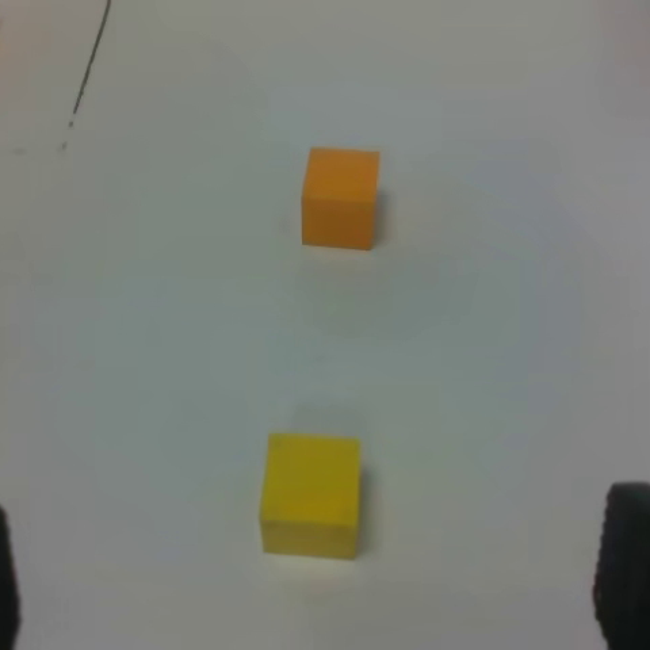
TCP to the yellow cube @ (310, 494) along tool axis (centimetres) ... 14.3
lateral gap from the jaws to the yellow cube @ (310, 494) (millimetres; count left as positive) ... -16
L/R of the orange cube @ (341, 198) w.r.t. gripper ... right
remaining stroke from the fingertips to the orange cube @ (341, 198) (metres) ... 0.264
